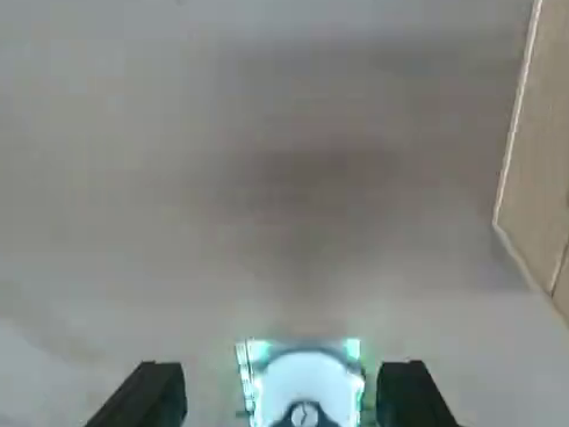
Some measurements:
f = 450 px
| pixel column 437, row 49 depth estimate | 47.2 centimeters |
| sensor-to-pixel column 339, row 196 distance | 56.8 centimeters |
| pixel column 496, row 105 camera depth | 49.7 centimeters |
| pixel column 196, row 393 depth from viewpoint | 77.8 centimeters |
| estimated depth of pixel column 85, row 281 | 66.1 centimeters |
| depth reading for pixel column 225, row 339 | 70.7 centimeters |
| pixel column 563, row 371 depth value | 70.9 centimeters |
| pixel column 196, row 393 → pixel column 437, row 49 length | 65.6 centimeters |
